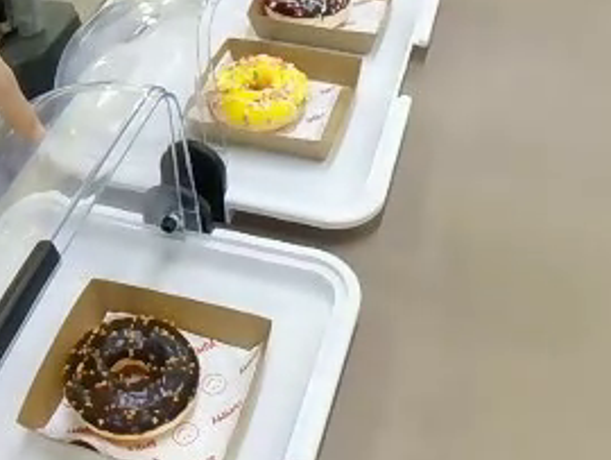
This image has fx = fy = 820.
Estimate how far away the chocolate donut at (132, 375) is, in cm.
56.3
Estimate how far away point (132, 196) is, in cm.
64.9
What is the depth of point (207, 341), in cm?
59.0
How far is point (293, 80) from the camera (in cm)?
76.7
